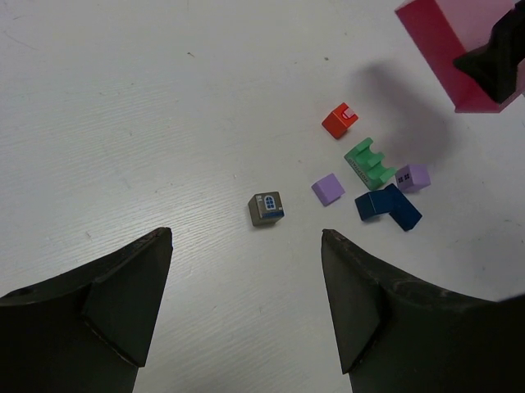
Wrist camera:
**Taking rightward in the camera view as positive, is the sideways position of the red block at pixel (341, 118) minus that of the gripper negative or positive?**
positive

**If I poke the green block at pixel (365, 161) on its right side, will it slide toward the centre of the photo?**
yes

